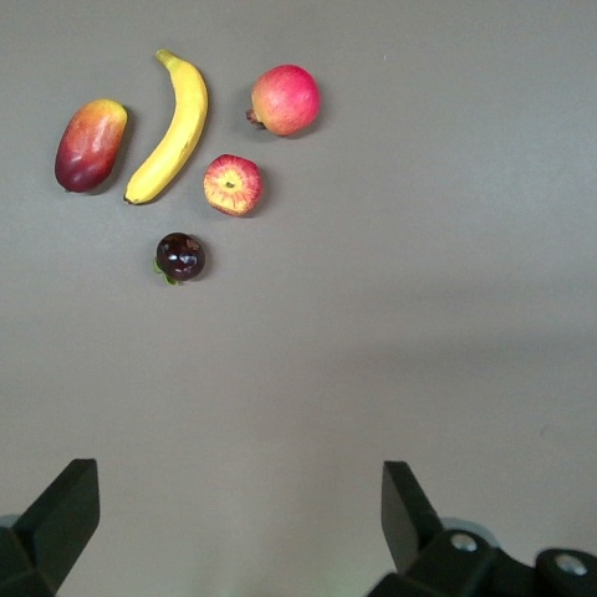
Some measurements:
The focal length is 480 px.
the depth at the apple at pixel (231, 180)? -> 559 millimeters
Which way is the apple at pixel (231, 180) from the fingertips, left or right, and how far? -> 35 millimeters to the left
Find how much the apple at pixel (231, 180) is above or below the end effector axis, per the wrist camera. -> 169 millimeters up
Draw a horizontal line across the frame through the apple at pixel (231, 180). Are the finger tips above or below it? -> below
